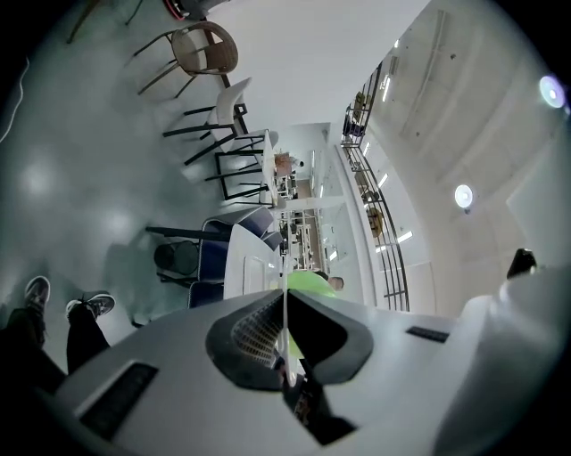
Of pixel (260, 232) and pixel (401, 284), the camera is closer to pixel (260, 232).
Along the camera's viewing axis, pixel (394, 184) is 4.63 meters out.
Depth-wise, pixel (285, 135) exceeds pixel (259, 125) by 2.46 meters.
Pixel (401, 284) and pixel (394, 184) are 4.14 meters apart.
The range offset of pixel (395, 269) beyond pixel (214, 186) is 1.17 meters.
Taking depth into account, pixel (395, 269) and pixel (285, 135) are 5.79 meters apart.
